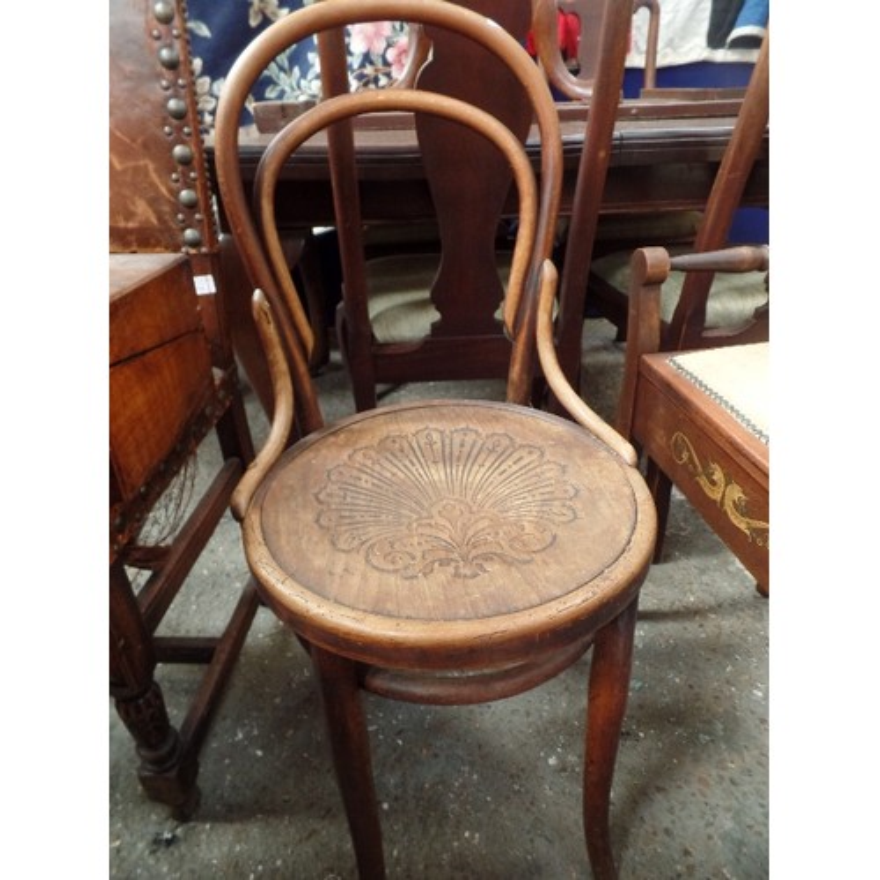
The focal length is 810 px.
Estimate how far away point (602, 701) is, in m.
0.838
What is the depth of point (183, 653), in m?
1.165
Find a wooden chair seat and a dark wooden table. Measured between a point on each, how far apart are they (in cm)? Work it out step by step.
Wooden chair seat: at (449, 542), depth: about 81.1 cm
Dark wooden table: at (634, 173), depth: about 135.8 cm
Difference in the image plane: about 63.6 cm
Depth difference = 135.8 - 81.1 = 54.7 cm
Straight-line distance = sqrt(difference in the image plane^2 + depth difference^2) = sqrt(63.6^2 + 54.7^2) = 83.9 cm
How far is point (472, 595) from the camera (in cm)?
74.3
